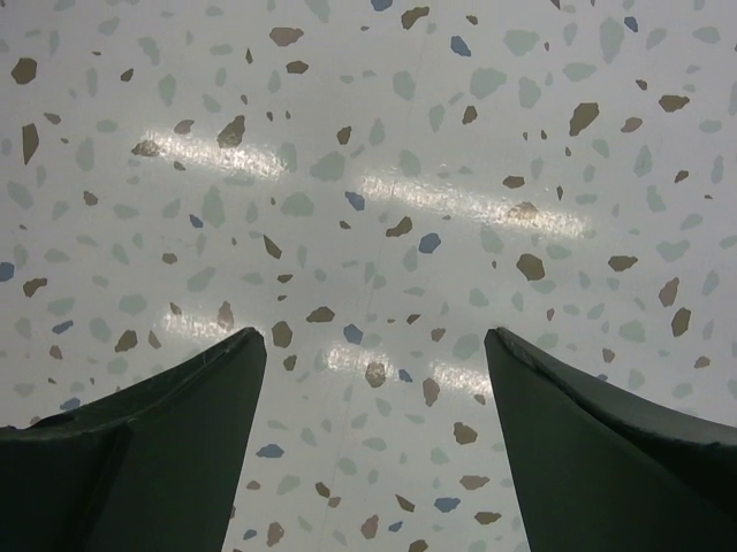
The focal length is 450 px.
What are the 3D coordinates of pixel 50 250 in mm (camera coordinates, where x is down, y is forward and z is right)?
(-23, 309, -226)

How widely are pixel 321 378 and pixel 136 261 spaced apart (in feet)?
0.497

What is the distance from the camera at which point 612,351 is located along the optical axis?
0.315 metres

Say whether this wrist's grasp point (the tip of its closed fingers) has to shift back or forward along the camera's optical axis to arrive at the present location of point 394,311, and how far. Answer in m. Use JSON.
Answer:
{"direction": "forward", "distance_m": 0.163}

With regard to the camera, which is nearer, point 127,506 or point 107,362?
point 127,506

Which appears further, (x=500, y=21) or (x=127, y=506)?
(x=500, y=21)

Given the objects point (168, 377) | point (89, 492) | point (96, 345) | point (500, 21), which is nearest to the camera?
point (89, 492)

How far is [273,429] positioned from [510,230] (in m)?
0.218

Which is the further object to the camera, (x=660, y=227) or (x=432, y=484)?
(x=432, y=484)

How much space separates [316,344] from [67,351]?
178 millimetres

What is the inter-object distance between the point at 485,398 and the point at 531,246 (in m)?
0.111

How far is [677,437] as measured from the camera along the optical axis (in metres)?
0.062

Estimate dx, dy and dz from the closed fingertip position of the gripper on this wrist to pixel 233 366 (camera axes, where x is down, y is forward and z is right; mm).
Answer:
(4, -32, -36)

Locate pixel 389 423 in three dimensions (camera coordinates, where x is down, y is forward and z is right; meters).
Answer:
(0.101, 0.325, 0.009)

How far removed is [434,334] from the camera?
315mm

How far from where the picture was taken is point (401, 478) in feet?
1.085

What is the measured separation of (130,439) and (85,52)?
1.045 feet

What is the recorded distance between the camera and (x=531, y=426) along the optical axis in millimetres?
107

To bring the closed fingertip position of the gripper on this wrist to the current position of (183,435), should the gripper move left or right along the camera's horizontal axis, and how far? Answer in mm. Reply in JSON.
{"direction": "left", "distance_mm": 37}

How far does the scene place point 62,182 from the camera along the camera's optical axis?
0.991 feet

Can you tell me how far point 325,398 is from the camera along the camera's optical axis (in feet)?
1.057

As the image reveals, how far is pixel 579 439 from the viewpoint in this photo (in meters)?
0.082

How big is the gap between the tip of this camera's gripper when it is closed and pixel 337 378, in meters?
0.180

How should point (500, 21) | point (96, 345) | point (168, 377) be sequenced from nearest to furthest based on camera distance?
point (168, 377), point (500, 21), point (96, 345)

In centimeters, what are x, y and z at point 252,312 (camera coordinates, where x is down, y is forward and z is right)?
(2.0, 31.4, -8.6)

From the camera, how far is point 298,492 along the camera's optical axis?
33.3 cm

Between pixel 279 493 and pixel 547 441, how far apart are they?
0.287m
